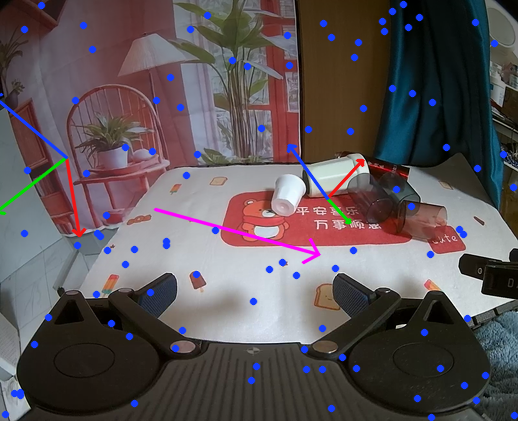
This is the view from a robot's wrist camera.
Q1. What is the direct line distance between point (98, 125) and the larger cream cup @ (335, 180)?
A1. ~0.799 meters

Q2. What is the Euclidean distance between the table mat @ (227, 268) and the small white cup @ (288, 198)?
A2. ~0.170 meters

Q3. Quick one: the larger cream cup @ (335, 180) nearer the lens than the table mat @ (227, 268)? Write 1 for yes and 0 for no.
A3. 0

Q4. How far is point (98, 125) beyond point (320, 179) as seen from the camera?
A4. ~0.217 meters

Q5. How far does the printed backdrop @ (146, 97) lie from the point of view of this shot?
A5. ~0.673 meters

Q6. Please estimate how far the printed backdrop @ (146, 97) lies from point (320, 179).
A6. ~0.618 meters

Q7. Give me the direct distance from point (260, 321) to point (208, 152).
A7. ~0.674 meters

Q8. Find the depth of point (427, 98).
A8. ~0.452 meters

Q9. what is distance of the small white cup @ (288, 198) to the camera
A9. ~0.440 meters

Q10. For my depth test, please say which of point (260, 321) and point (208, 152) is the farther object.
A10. Point (208, 152)

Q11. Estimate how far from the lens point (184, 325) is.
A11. ~0.291 meters

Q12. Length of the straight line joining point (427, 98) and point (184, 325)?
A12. ~0.728 meters

